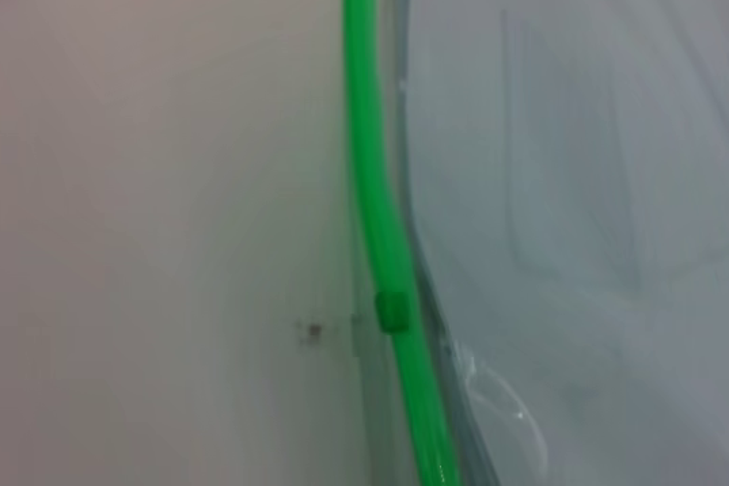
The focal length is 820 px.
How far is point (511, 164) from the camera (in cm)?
26.3
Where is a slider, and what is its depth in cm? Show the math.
Location: (393, 310)
Edges: (389, 291), (395, 333)
Span in pixels = sqrt((395 - 389)**2 + (333 - 291)**2) = 42 px
Real span ~ 1.1 cm
Depth = focal length * real span / span in pixels = 820 * 1.1 / 42 = 21.5 cm
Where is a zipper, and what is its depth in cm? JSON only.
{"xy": [372, 202], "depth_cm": 22.6}
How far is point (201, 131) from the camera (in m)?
0.200
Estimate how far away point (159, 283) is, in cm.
18.4
